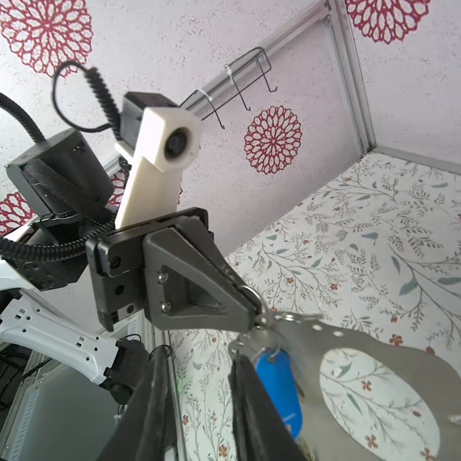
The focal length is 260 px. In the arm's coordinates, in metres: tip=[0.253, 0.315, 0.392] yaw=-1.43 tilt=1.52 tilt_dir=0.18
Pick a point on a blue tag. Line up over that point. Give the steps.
Blue tag: pixel (275, 372)
Spot straight below the gripper: below the picture
Offset right in the picture ≈ 0.012 m
Offset up in the picture ≈ 0.023 m
Picture right, in the arm's axes = (cos(yaw), sin(yaw)) = (cos(-1.43), sin(-1.43)) = (0.140, -0.990)
Picture up, in the arm's axes = (-sin(yaw), cos(yaw)) = (0.990, 0.140)
Move = offset right · picture right + offset up · picture up = 0.012 · (0.140, -0.990) + 0.023 · (0.990, 0.140) = (0.024, -0.009) m
New position = tip + move = (0.253, 0.315) + (0.024, -0.009) = (0.277, 0.306) m
Distance to move = √(0.024² + (-0.009)²) = 0.026 m
Lined up before the move (within 0.02 m)? 0.026 ≥ 0.02, so no
